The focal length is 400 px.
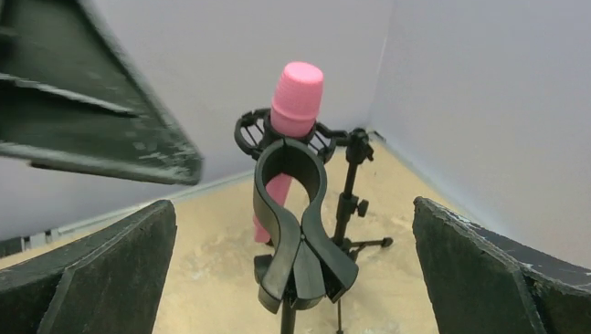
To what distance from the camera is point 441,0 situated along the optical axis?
647 mm

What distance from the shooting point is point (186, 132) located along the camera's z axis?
2.269 feet

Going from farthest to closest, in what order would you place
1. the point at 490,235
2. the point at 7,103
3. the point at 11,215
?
the point at 11,215 → the point at 7,103 → the point at 490,235

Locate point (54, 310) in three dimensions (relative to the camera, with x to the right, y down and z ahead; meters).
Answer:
(-0.047, 0.028, 0.078)

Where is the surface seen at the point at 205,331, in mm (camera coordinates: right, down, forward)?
(-114, 210, 506)

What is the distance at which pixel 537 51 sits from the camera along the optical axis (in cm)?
53.6

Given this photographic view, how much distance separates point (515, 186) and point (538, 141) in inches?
3.36

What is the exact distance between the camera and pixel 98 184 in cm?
66.5

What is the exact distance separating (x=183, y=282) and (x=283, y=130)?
1.020 feet

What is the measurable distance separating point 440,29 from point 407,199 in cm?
30.0

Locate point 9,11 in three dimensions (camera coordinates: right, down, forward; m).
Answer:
(-0.095, -0.052, 0.130)

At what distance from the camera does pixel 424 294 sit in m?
0.567

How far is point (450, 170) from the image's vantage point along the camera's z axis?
736mm

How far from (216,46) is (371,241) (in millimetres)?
390

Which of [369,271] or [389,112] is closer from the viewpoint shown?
[369,271]

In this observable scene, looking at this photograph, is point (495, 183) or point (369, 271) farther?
point (495, 183)

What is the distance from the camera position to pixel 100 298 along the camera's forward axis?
95mm

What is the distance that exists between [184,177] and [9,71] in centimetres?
6.8

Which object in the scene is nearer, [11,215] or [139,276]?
[139,276]

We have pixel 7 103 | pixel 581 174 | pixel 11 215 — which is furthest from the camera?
pixel 11 215

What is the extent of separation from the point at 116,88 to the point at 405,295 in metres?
0.518

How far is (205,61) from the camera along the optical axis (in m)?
0.628

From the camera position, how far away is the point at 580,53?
0.490 meters
